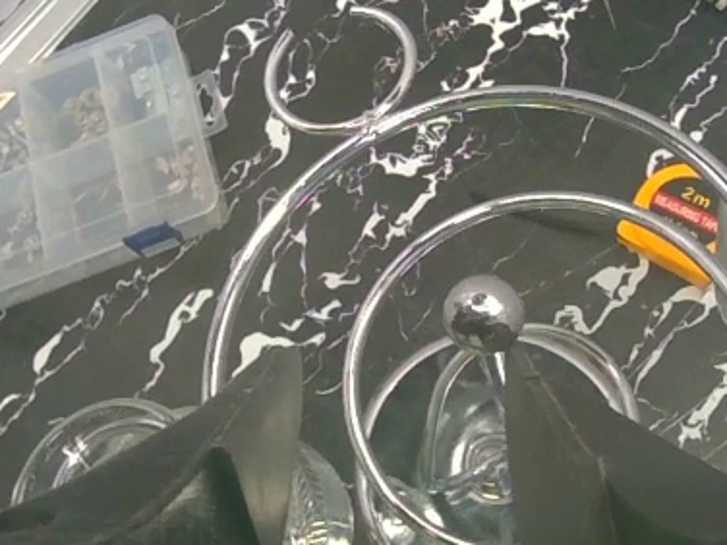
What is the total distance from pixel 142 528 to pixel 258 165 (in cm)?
45.1

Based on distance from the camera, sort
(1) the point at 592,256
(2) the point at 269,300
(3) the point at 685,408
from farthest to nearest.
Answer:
(2) the point at 269,300 > (1) the point at 592,256 > (3) the point at 685,408

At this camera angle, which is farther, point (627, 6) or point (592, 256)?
point (627, 6)

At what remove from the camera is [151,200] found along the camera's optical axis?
1.546 feet

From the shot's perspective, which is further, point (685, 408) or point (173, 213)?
point (173, 213)

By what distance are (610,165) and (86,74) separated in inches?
12.42

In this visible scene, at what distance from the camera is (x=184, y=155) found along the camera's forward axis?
1.570ft

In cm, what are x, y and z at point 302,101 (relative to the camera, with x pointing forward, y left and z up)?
(52.0, 3.7, 10.6)

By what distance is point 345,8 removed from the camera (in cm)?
53.6

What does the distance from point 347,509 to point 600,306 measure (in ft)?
0.56

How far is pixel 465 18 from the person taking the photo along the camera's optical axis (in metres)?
0.51

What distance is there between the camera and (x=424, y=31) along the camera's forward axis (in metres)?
0.52

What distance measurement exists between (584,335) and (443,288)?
0.08m

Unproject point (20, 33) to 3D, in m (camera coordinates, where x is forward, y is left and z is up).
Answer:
(0.626, 0.252, 0.176)

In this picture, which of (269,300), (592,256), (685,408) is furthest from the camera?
(269,300)

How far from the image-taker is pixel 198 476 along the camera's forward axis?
0.283ft

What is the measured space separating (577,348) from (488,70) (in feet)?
0.58

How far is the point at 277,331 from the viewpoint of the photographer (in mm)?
478

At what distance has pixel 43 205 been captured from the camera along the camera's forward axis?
1.599 feet

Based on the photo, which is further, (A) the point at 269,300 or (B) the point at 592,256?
(A) the point at 269,300

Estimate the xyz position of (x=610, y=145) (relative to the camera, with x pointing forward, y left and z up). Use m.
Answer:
(0.468, -0.141, 0.072)

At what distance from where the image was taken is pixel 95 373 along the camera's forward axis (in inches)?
19.43

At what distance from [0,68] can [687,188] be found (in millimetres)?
476
